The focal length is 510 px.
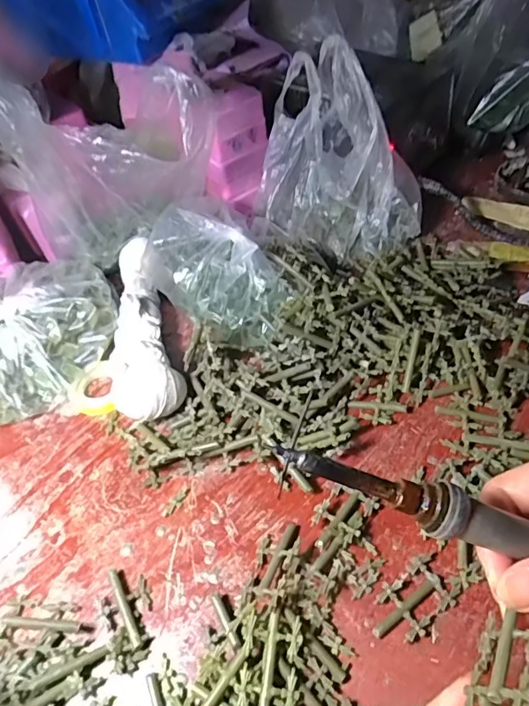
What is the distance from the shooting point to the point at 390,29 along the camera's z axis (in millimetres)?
550

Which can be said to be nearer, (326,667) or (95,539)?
(326,667)

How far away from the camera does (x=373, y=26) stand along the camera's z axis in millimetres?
550

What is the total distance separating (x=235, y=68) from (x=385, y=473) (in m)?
0.420

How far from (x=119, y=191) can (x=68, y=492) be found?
218 mm

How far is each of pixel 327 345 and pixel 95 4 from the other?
12.80 inches

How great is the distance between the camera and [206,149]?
1.212 feet

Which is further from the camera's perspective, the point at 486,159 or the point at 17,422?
the point at 486,159

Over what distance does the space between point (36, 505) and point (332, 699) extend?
0.207 meters

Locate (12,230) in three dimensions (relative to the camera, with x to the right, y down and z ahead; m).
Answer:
(-0.215, -0.105, 0.461)

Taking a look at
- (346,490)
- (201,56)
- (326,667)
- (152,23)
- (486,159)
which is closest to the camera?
(326,667)

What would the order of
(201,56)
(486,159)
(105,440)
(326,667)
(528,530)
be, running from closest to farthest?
1. (528,530)
2. (326,667)
3. (105,440)
4. (201,56)
5. (486,159)

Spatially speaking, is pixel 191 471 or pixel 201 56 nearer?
pixel 191 471

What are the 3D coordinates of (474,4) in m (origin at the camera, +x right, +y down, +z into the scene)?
(0.209, -0.343, 0.498)

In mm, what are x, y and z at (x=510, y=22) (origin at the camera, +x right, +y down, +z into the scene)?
(212, -283, 430)

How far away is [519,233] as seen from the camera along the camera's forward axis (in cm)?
44.7

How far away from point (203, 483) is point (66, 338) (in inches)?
5.93

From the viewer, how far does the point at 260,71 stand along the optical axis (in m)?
0.521

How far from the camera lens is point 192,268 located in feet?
1.210

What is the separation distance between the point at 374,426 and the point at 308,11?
44.3 centimetres

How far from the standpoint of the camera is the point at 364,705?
0.765 feet

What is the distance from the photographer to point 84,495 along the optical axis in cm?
32.4

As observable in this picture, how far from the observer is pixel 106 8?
0.415m
